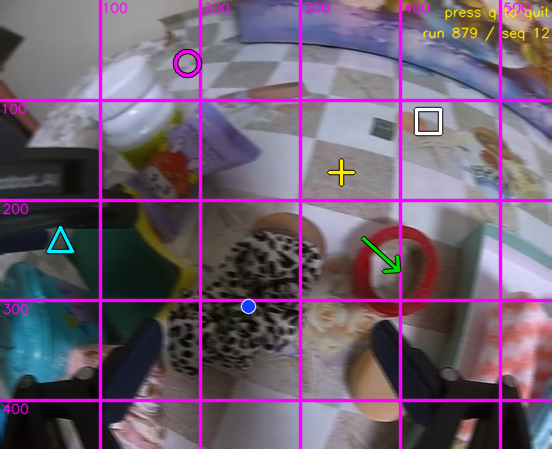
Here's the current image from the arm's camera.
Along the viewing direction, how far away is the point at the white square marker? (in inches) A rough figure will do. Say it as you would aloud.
Seven inches
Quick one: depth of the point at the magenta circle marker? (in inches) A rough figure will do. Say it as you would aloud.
Eleven inches
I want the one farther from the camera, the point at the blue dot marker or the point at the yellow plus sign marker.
The point at the yellow plus sign marker
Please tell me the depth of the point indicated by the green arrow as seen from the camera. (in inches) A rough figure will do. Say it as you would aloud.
Six inches
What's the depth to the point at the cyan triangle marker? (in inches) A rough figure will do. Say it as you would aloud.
Eight inches
